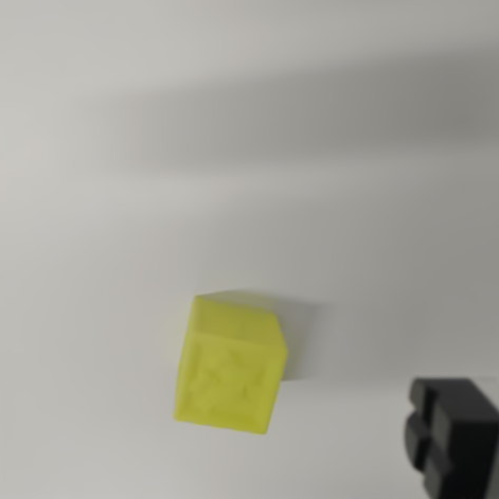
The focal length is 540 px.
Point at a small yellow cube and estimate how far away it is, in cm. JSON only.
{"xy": [234, 353], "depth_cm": 29.4}
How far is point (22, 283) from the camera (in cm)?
33.9
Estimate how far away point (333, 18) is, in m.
0.293
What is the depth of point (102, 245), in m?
0.331
